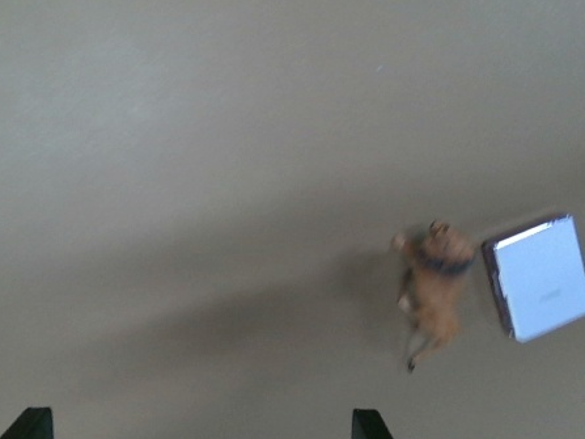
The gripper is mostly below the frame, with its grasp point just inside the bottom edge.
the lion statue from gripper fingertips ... 0.286 m
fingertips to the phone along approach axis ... 0.246 m
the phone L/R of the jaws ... right
